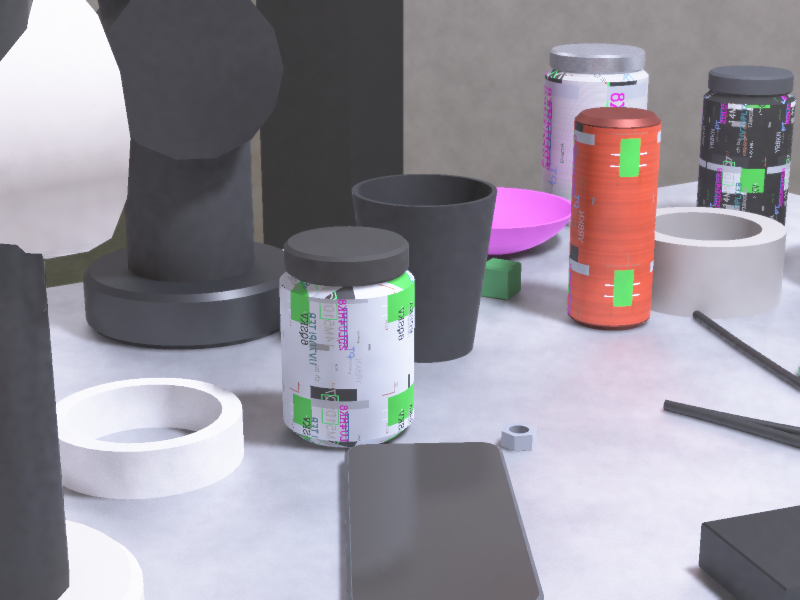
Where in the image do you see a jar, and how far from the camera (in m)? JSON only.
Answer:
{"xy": [347, 335], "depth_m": 0.675}

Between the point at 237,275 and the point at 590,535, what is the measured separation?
13.37 inches

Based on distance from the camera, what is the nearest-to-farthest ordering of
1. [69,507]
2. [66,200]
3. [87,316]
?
[66,200]
[69,507]
[87,316]

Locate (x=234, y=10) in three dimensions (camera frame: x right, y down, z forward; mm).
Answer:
(-95, -166, 795)

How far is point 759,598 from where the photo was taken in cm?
53.9

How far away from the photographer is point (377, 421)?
0.693m

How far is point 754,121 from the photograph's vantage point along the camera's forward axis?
1.013 metres

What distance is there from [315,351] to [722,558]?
0.735ft

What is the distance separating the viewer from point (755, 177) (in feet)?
3.365

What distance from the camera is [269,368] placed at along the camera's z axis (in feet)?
2.654

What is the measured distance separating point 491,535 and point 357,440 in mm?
122

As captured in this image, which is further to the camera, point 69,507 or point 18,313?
point 69,507

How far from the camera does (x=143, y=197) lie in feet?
2.771

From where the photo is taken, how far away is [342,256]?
2.195ft

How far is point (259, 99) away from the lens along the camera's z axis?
0.813 metres

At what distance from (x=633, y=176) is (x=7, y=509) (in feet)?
1.605

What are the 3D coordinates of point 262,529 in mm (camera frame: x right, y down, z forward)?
(-61, 102, 615)

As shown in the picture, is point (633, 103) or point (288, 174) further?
point (288, 174)
